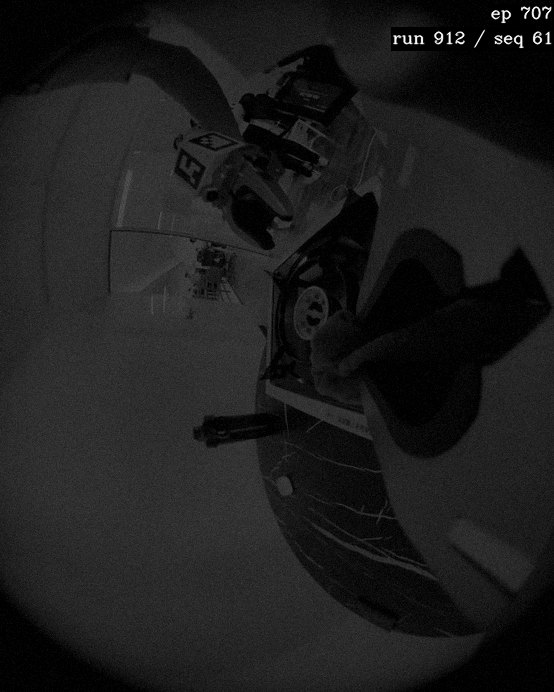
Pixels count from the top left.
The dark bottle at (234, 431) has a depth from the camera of 0.40 m.
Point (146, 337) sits 1.32 m from the camera.
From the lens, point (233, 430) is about 0.40 m away.
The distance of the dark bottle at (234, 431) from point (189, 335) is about 1.48 m.
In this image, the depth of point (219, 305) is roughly 2.46 m.
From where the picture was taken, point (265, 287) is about 2.54 m away.
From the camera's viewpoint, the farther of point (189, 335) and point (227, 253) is point (227, 253).
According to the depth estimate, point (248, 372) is 1.45 m from the camera.
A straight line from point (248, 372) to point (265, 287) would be 1.62 m long.
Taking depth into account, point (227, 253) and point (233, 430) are 4.57 m apart.
